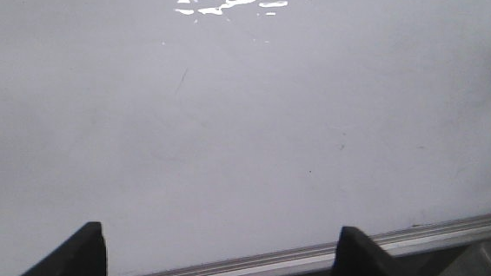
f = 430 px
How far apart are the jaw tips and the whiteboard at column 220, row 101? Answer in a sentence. I estimate 15.1 cm.
